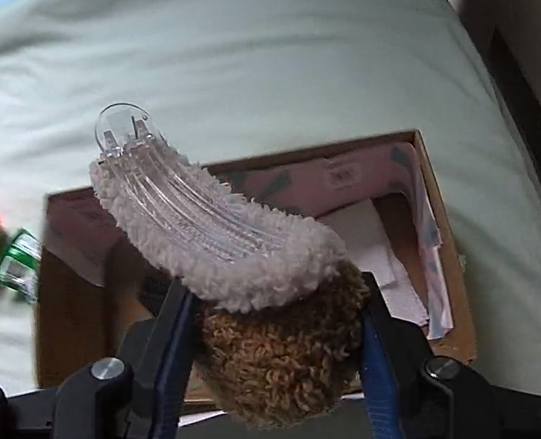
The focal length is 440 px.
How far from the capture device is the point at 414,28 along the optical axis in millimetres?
437

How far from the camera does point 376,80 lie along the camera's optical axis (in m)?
0.424

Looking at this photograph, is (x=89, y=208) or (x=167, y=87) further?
(x=167, y=87)

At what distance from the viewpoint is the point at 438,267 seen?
0.271 meters

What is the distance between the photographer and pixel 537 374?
0.951 feet

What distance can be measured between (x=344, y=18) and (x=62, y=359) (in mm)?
457

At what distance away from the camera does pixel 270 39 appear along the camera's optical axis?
1.553 ft

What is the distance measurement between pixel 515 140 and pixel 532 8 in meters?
0.280

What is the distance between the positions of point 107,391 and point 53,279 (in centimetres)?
29.9

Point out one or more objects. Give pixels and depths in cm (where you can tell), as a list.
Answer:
- clear plastic insert (185,202)
- brown curly slipper (285,365): 10.1 cm
- open cardboard box (401,229): 35.5 cm

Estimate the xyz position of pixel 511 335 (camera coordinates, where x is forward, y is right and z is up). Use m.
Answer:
(0.308, 0.194, -0.098)

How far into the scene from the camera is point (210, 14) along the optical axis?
509 mm

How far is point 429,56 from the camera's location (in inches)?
16.52

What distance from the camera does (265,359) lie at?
102 mm

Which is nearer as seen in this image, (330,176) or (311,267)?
(311,267)

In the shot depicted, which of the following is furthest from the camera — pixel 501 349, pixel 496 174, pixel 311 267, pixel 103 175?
pixel 496 174

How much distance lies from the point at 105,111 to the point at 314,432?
0.417 metres

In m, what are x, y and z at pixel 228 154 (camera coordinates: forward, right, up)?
(0.433, -0.042, 0.065)
